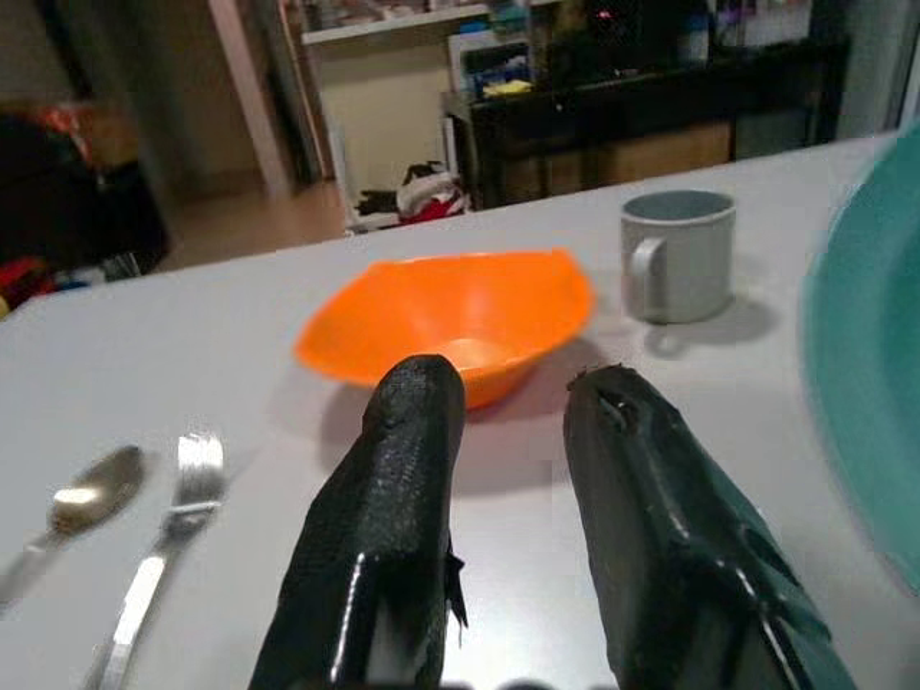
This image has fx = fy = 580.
front-most of the fork, the orange bowl - the fork
the grey mug physical width - 74 mm
depth at the spoon - 314 mm
